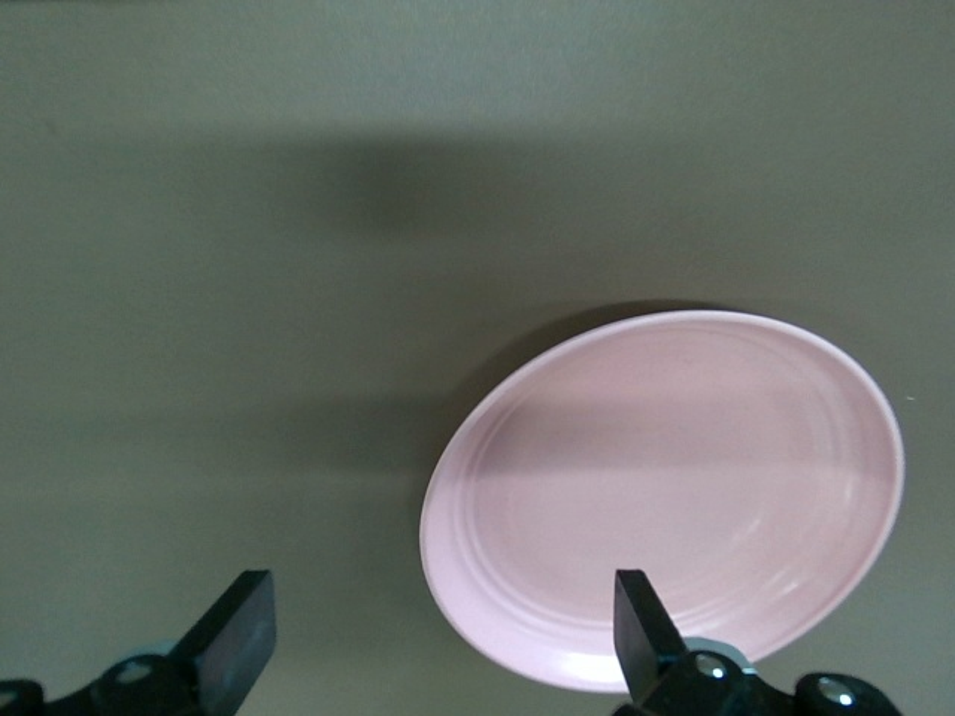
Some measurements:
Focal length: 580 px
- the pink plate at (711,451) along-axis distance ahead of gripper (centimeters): 8.6
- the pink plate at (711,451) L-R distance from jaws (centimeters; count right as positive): +10.9
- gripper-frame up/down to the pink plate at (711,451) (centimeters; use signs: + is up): +1.7
